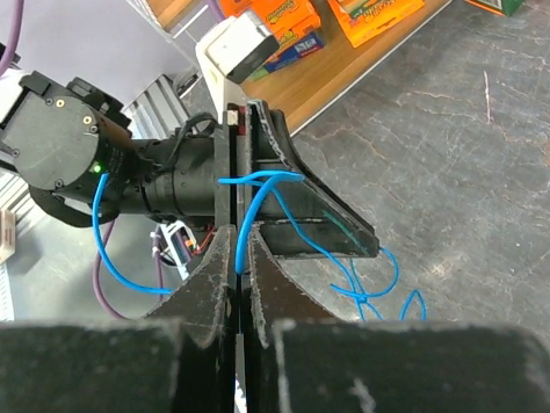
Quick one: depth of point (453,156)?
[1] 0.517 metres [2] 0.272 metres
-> 1
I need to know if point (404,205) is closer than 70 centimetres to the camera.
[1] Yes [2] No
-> 1
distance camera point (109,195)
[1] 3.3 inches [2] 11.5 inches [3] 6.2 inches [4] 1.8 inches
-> 2
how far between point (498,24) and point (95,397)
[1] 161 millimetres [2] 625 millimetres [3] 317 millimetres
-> 2
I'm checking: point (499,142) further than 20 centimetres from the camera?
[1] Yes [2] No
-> 1
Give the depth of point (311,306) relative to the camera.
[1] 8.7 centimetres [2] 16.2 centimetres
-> 1
